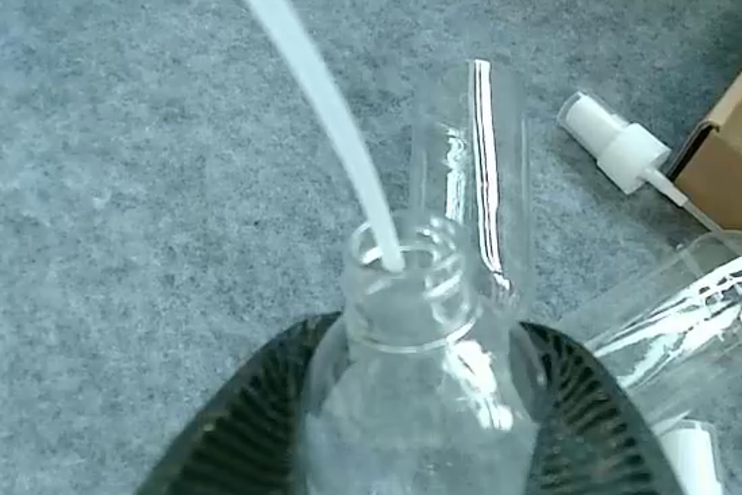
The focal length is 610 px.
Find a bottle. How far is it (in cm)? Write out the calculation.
Location: (425, 395)
Opposite edges: (308, 375), (545, 375)
Size in pixels = 545 − 308 = 237 px
Actual size ≈ 4.0 cm
Distance from the camera = focal length × actual size ÷ size in pixels = 610 × 4.0 ÷ 237 = 10.3 cm
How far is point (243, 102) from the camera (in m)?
0.247
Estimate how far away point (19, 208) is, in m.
0.217
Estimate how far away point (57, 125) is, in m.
0.235
